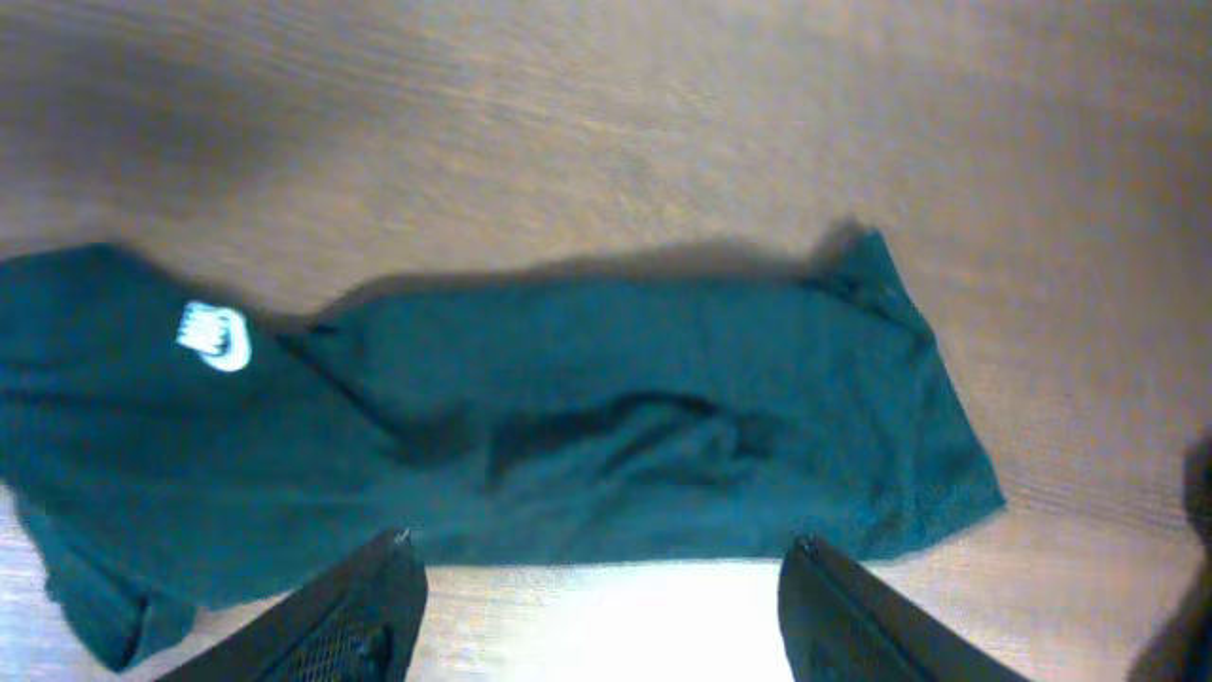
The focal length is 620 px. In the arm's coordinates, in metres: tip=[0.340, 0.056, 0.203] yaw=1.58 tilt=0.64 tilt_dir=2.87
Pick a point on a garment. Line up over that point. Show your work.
Garment: at (599, 419)
Spot straight below the gripper: (518, 490)
Gap right in the picture ≈ 0.039 m
Gap up in the picture ≈ 0.033 m
Picture right, in the arm's axes = (cos(yaw), sin(yaw)) = (cos(1.58), sin(1.58)) = (-0.009, 1.000)
Picture up, in the arm's axes = (-sin(yaw), cos(yaw)) = (-1.000, -0.009)
Move = gap right · picture right + gap up · picture up = 0.039 · (-0.009, 1.000) + 0.033 · (-1.000, -0.009) = (-0.033, 0.039) m
Goal = tip + move = (0.340, 0.056) + (-0.033, 0.039) = (0.307, 0.095) m
Length of the move = √((-0.033)² + 0.039²) = 0.051 m
Already lined up (within 0.02 m)? 0.051 ≥ 0.02, so no
